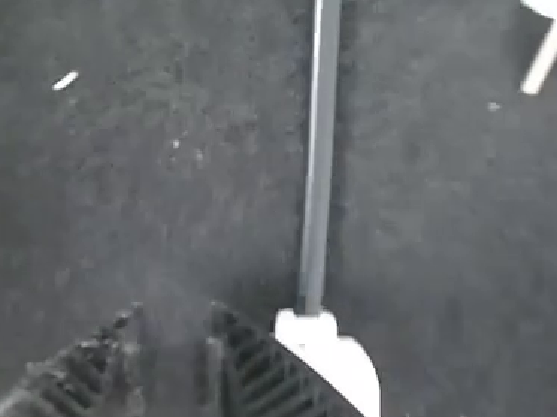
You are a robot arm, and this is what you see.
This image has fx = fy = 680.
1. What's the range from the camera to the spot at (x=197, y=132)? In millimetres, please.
128 millimetres
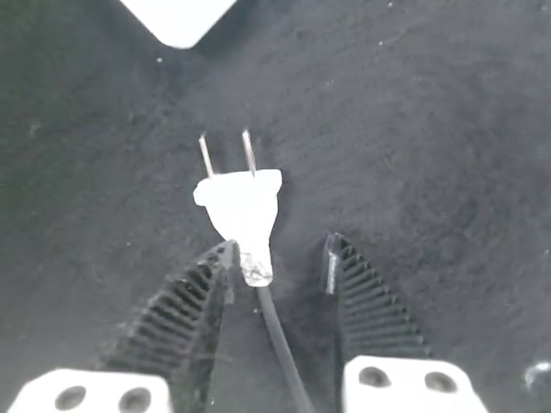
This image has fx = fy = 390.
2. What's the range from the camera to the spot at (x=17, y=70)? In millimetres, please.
106 millimetres
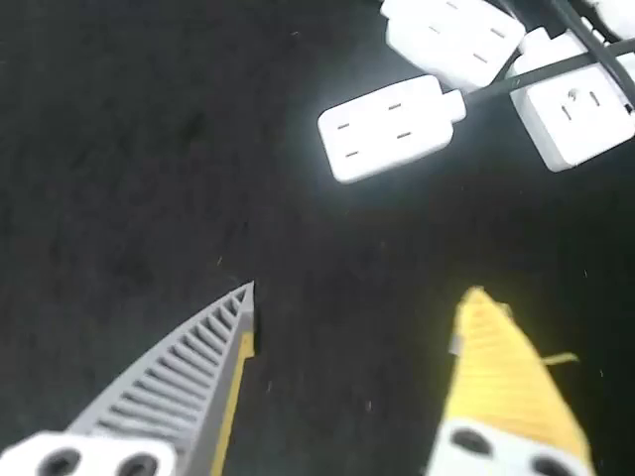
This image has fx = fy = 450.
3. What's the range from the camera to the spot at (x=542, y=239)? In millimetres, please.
196 millimetres
